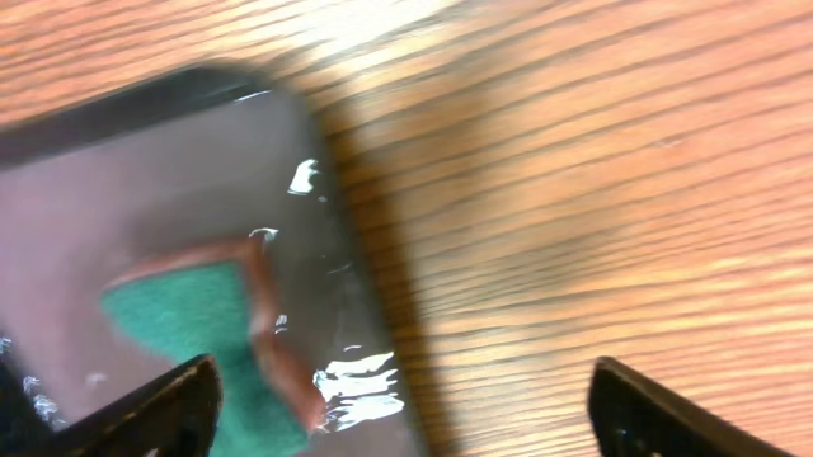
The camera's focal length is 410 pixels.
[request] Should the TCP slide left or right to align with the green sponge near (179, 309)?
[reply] Left.
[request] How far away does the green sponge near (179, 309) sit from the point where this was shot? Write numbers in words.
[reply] Six inches.
